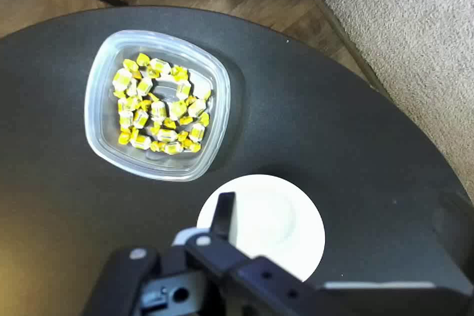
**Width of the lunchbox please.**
188mm

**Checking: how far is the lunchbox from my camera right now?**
444mm

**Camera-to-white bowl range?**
508mm

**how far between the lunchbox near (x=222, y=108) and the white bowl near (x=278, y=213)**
164mm

